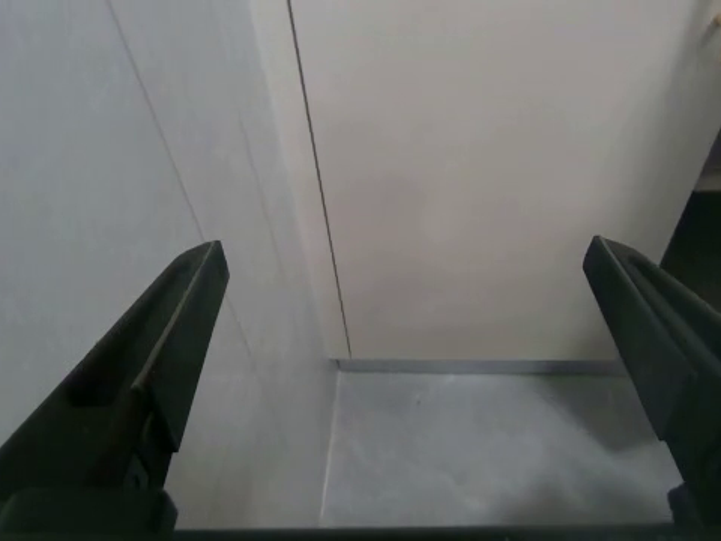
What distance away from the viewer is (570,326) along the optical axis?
0.768 m

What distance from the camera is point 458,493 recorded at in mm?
723

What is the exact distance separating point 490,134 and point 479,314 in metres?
0.304

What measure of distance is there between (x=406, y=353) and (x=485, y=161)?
384mm

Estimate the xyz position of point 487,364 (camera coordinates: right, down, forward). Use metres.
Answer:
(0.233, 0.171, 0.879)

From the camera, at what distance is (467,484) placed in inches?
28.77

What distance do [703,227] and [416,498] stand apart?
55.1 cm

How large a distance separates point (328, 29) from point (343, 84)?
0.059 meters

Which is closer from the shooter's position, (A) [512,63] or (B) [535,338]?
(A) [512,63]

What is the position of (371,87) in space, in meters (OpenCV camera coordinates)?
(0.013, -0.202, 0.542)

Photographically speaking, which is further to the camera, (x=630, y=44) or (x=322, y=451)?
(x=322, y=451)

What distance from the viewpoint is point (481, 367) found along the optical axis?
0.881 m

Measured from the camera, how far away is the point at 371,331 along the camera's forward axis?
2.656ft

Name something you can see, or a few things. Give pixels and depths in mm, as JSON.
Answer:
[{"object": "floor", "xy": [494, 436], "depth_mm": 786}, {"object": "shut door", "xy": [494, 166], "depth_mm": 590}]

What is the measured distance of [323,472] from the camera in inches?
29.39

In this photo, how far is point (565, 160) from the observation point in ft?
1.892

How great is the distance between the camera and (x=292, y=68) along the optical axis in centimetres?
53.4
